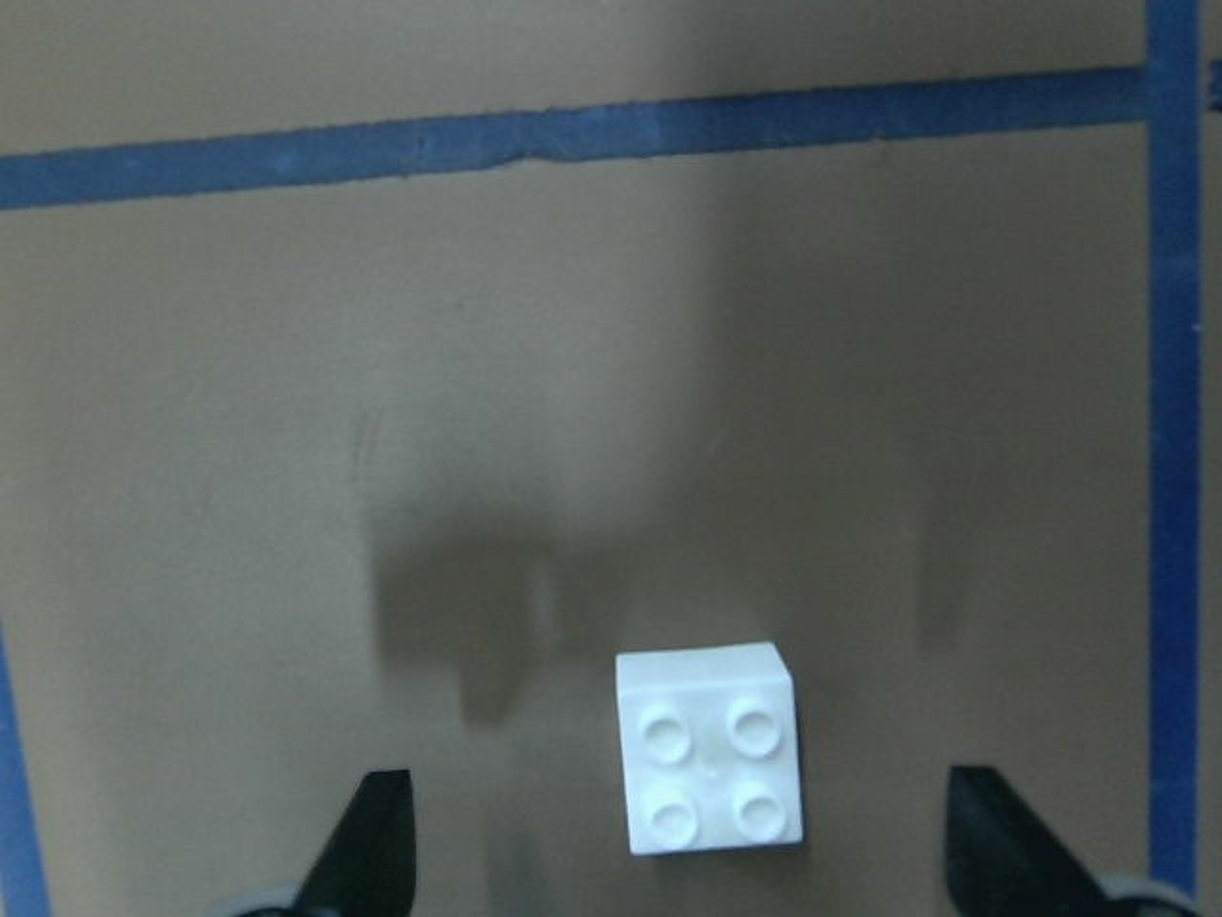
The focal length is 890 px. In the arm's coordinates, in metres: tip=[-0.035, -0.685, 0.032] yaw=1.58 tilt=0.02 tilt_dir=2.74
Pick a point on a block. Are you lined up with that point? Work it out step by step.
Block: pixel (707, 715)
Spot straight below the gripper: (683, 771)
Gap right in the picture ≈ 0.004 m
Gap up in the picture ≈ 0.010 m
Picture right, in the arm's axes = (cos(yaw), sin(yaw)) = (cos(1.58), sin(1.58)) = (-0.009, 1.000)
Picture up, in the arm's axes = (-sin(yaw), cos(yaw)) = (-1.000, -0.009)
Move = gap right · picture right + gap up · picture up = 0.004 · (-0.009, 1.000) + 0.010 · (-1.000, -0.009) = (-0.010, 0.004) m
Goal = tip + move = (-0.035, -0.685) + (-0.010, 0.004) = (-0.045, -0.681) m
Distance to move = √((-0.010)² + 0.004²) = 0.011 m
Lined up (within 0.02 m)? 0.011 < 0.02, so yes
